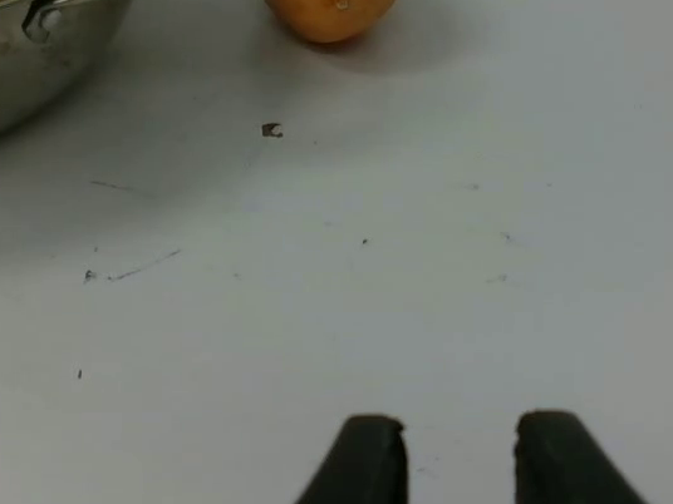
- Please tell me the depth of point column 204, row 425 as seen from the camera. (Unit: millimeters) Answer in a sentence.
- Seen from the camera, point column 204, row 425 lies at a depth of 323 mm.
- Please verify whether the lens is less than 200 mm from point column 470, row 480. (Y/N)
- N
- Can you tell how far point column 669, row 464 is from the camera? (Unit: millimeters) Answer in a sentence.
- The camera is separated from point column 669, row 464 by 314 mm.
